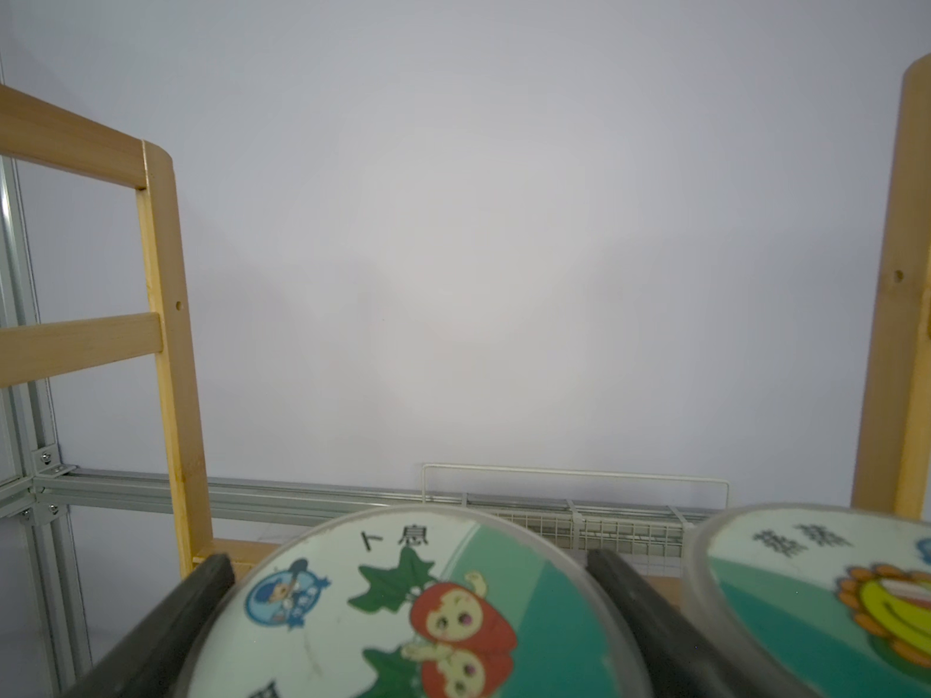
distance gripper fingertips→the lid near (834,597)? Measure in millimetres. -> 85
